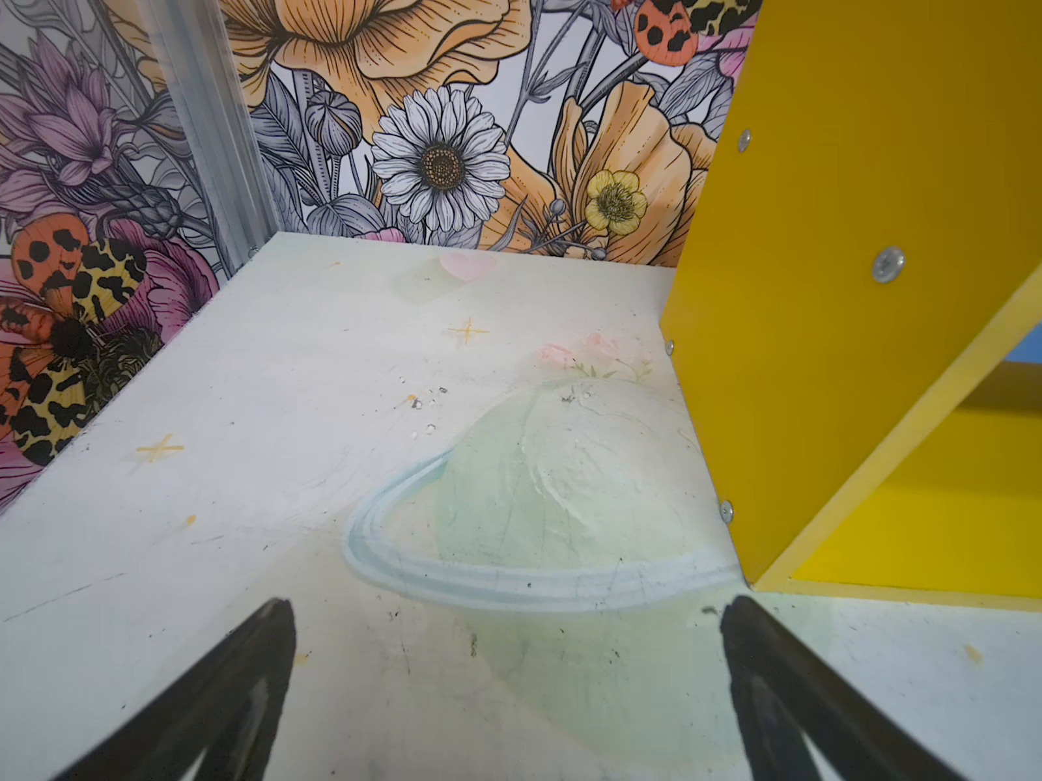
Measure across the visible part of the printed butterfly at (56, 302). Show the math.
Actual size ≈ 13.0 cm
Endpoints: (4, 437), (85, 229)
Size in the image = √((85 - 4)² + (437 - 229)²) = 223 px
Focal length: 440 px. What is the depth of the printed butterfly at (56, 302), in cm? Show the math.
Distance = focal length × actual size / size in the image = 440 × 13.0 / 223 = 25.7 cm
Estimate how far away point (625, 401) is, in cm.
28.7
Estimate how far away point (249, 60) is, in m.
0.371
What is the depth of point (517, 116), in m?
0.383
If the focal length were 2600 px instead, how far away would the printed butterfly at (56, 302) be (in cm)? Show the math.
Distance = focal length × actual size / size in the image = 2600 × 13.0 / 223 = 151.6 cm
